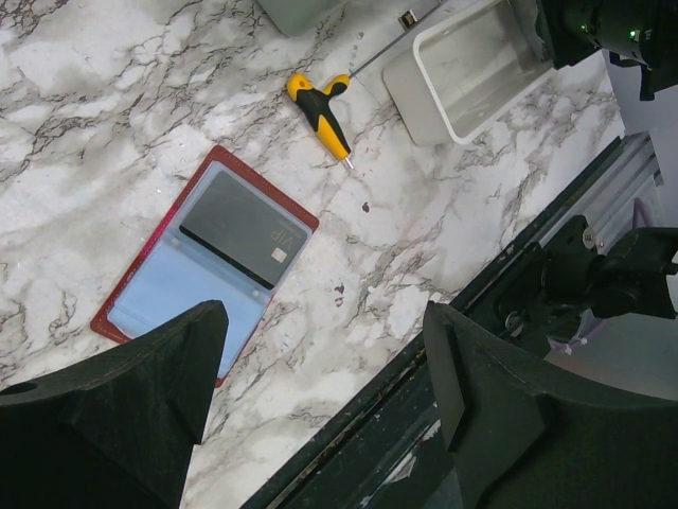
The depth of the black card near [245, 228] is 316 mm.
In this image, the depth of pixel [306, 134] is roughly 353 mm.
Pixel [90, 259] appears at a camera distance of 278 mm.
